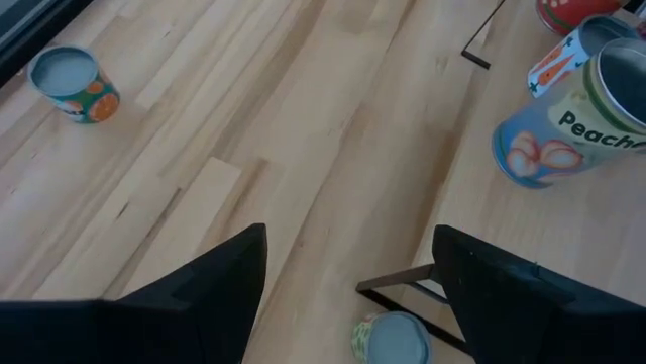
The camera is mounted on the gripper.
Roughly how far is the point at column 264, row 251 from the peach-labelled can at column 560, row 137 in the actual scene, in inches? Format: JSON Answer: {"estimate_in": 8.7}
Roughly how far is the point at column 273, row 106 from the point at column 154, row 193 in the actual scene, in inches? Format: JSON Answer: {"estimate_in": 7.1}
Roughly how far is the point at column 361, row 109 from the point at column 501, row 125 in the actual scene, in inches? Format: JSON Answer: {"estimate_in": 8.2}
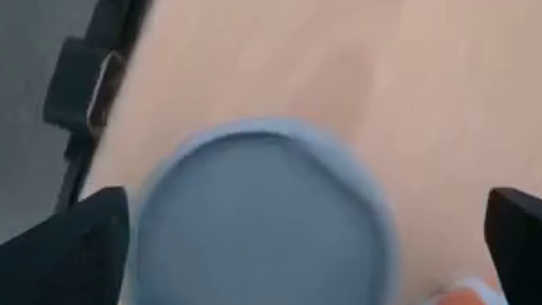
Roughly how far is the grey-topped can at column 264, row 258 from the point at column 15, row 255 in the actual scene, in inches? Format: JSON Answer: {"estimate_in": 2.9}
Roughly how far is the point at column 396, row 138 from the point at column 517, row 244 in the actual scene, in inches? Format: JSON Answer: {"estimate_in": 3.9}
Roughly how far is the point at column 338, row 18 from the point at column 60, row 217 in the actual scene, in inches? Format: JSON Answer: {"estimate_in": 5.3}
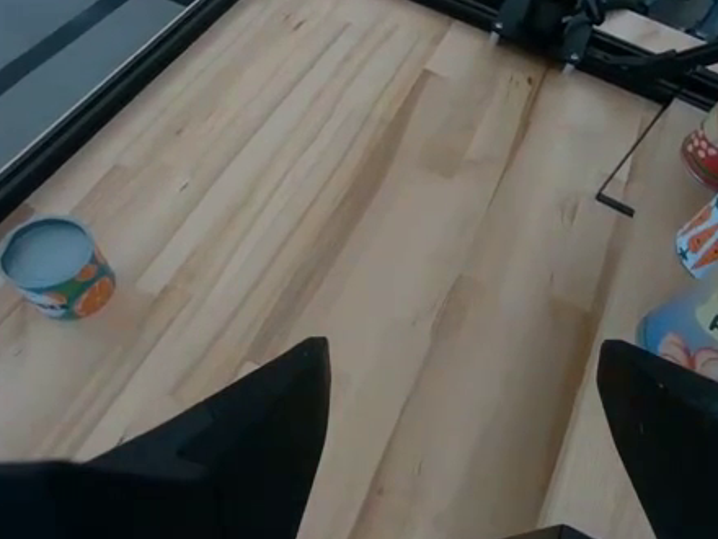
Roughly how far is the point at column 276, row 415 from the lone orange-labelled can at column 56, row 267 in the actual scene, in inches? Format: JSON Answer: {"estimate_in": 16.3}
Roughly how far is the point at column 622, row 497 from the point at column 239, row 405 in the actual scene, in inches? Format: JSON Answer: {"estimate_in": 11.2}
Roughly how far is the point at column 302, row 126 from the point at column 394, row 484 in the actual scene, in inches? Format: JSON Answer: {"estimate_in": 15.1}
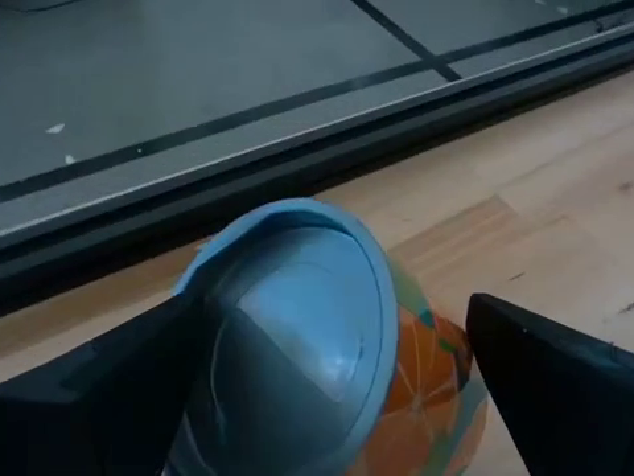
Roughly how far is the can at column 303, row 345 from the point at column 577, row 348 in the actual scene, in inches? Format: JSON Answer: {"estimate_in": 2.0}
Roughly how far is the point at column 217, row 197 from the point at column 445, row 181 in the actual scene, in inches? Format: JSON Answer: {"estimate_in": 4.3}
Roughly how far is the point at column 46, row 316 from the point at column 90, row 283 in the actual scene, in inches? Format: JSON Answer: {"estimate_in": 0.7}
